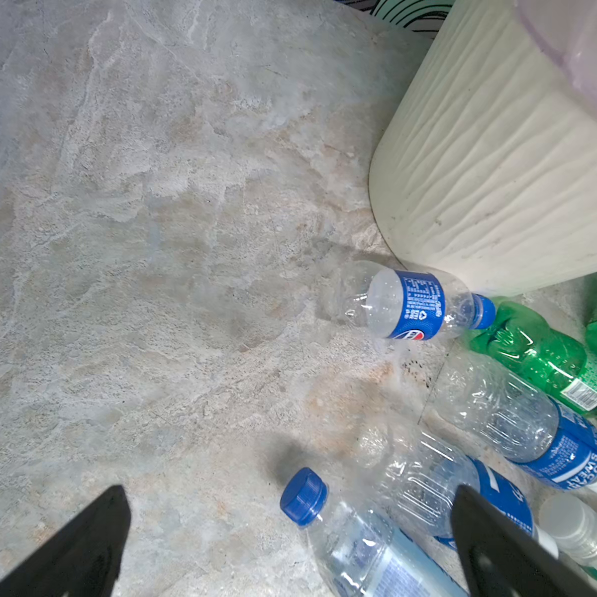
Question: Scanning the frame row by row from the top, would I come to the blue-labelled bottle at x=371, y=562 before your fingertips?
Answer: no

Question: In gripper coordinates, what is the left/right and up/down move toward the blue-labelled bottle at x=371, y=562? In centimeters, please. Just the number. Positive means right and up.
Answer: [5.5, -14.6]

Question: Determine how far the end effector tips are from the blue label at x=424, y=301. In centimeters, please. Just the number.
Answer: 21.6

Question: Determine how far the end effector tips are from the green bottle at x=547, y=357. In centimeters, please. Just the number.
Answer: 29.7

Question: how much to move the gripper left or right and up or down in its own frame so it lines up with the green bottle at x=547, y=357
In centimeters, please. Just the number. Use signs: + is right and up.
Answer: [22.6, -7.8]

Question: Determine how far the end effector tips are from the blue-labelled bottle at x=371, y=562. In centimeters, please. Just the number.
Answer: 16.8

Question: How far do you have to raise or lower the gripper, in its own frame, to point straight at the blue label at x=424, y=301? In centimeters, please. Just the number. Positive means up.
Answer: -3.0

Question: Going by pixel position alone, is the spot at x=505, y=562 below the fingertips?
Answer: yes

